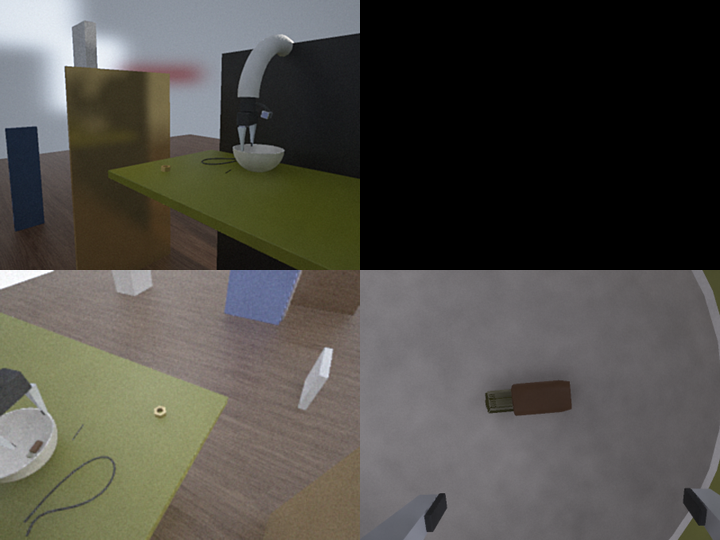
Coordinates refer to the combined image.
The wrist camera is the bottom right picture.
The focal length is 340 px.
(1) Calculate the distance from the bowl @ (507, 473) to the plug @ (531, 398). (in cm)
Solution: Estimated: 5.3 centimetres.
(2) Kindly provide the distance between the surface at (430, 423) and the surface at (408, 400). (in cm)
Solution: I get 1.8 centimetres.
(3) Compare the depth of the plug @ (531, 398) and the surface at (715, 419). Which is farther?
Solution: Farther: the plug @ (531, 398)
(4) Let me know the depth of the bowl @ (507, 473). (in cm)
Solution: 20.8 centimetres, roughly.
